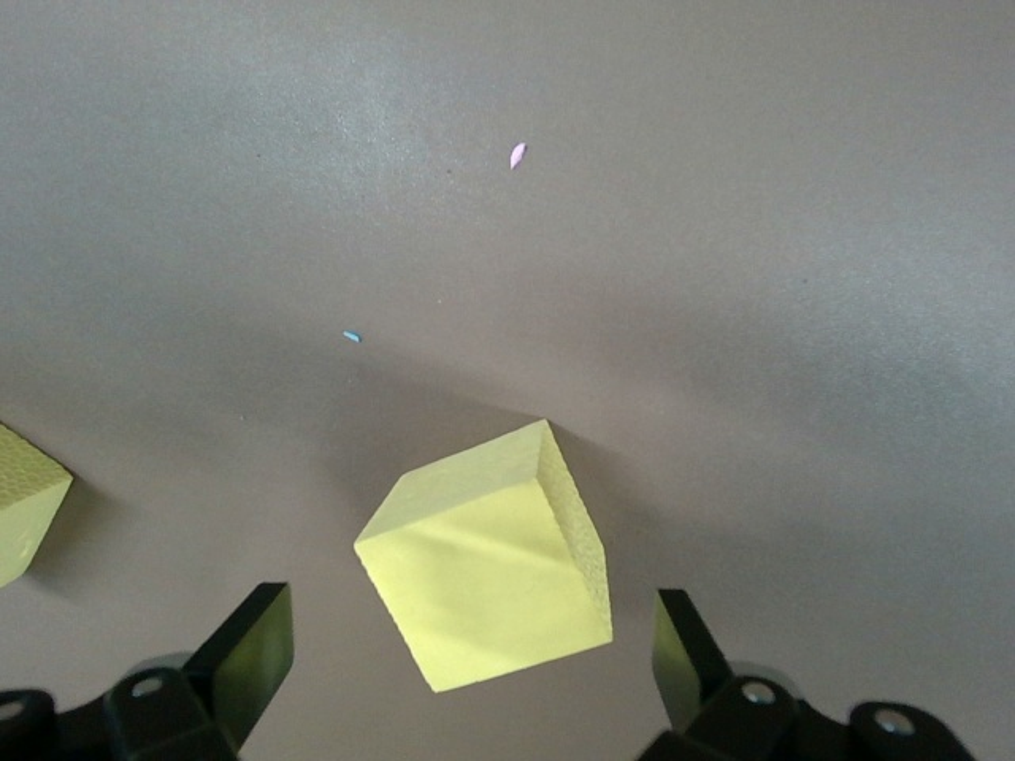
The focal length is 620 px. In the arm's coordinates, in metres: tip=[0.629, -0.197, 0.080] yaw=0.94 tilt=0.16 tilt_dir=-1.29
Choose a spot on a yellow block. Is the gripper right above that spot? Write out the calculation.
Yellow block: pixel (481, 550)
Where the gripper would land: (487, 569)
Gap right in the image ≈ -0.002 m
Gap up in the image ≈ 0.006 m
Image right, in the arm's axes = (cos(yaw), sin(yaw)) = (cos(0.94), sin(0.94)) = (0.590, 0.808)
Image up, in the arm's axes = (-sin(yaw), cos(yaw)) = (-0.808, 0.590)
Move = gap right × image right + gap up × image up = -0.002 × (0.590, 0.808) + 0.006 × (-0.808, 0.590) = (-0.006, 0.002) m
Target = tip + move = (0.629, -0.197) + (-0.006, 0.002) = (0.623, -0.195) m
Length of the move = √((-0.006)² + 0.002²) = 0.006 m
Lined up (within 0.02 m)? 0.006 < 0.02, so yes
